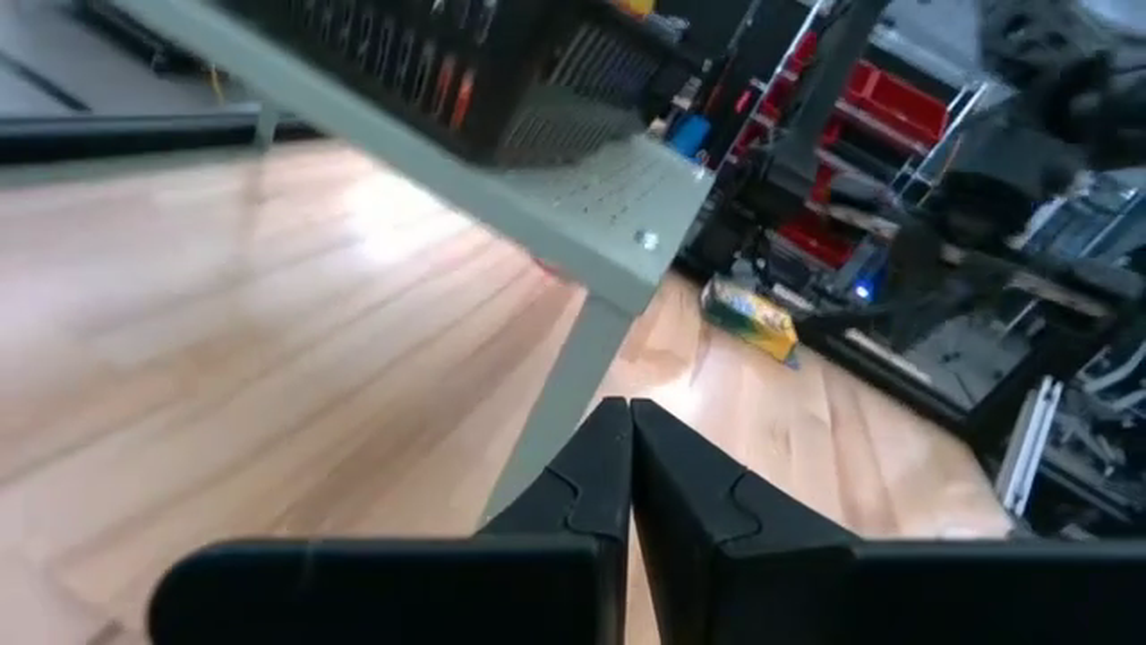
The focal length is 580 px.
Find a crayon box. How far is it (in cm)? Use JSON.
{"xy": [752, 319], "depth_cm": 58.8}
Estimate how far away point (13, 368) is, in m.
0.217
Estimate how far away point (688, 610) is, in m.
0.068
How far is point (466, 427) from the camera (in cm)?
30.5
